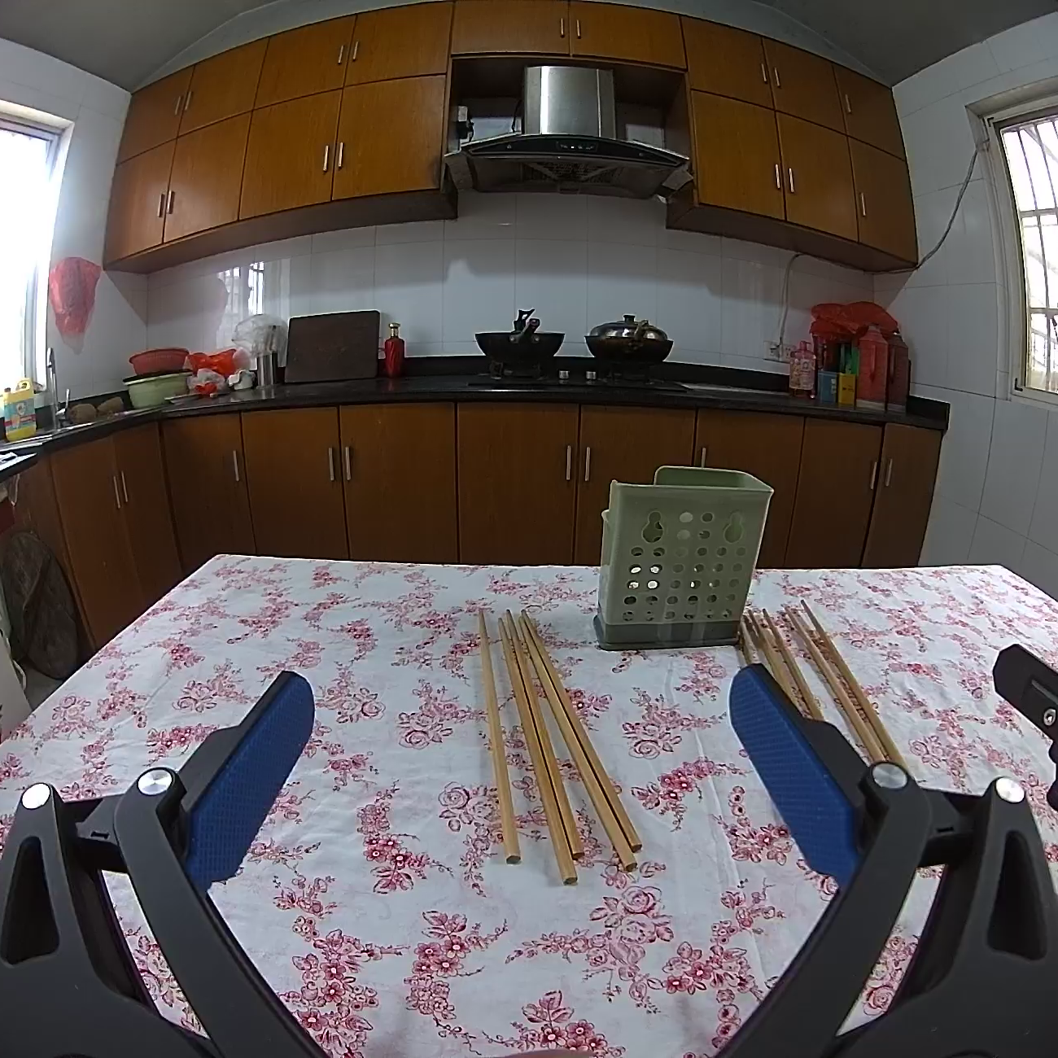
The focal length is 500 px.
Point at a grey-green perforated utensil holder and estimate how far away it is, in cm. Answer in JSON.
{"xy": [679, 541], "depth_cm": 36.2}
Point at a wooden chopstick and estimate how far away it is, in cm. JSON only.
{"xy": [508, 648], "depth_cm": 39.0}
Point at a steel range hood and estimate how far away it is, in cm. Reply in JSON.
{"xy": [571, 148], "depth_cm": 127.5}
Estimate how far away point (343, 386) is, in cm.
162.1
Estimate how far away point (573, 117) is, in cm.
133.5
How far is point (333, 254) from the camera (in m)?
1.759
